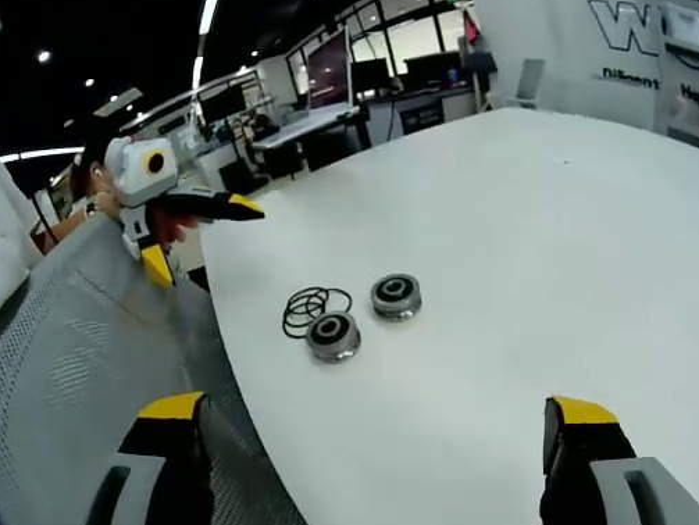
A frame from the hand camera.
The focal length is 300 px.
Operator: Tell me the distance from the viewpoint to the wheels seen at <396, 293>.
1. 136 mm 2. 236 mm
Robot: 2.
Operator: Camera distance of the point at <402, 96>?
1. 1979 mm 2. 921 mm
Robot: 1.
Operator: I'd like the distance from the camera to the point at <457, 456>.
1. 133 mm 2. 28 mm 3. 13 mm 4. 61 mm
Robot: 1.
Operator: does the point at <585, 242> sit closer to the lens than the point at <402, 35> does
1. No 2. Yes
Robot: 2.
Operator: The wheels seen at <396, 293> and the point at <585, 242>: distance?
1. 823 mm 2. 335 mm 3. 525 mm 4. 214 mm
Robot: 4.
